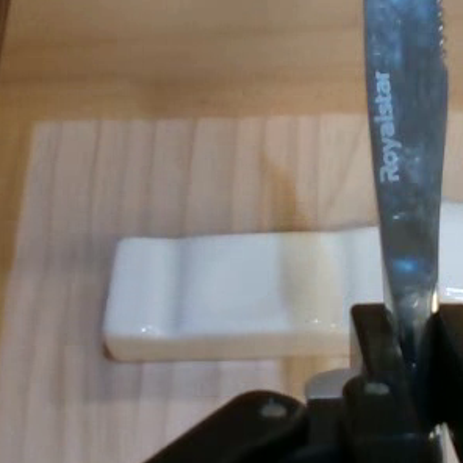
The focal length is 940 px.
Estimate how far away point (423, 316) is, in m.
0.173
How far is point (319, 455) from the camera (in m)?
0.131
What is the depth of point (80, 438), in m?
0.333
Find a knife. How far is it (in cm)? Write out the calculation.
Pixel: (404, 27)
Endpoints: (368, 92), (446, 88)
Apparent size = sqrt((446 - 368)^2 + (92 - 88)^2) = 78 px
Real size ≈ 1.4 cm
Distance = focal length * real size / apparent size = 940 * 1.4 / 78 = 16.9 cm
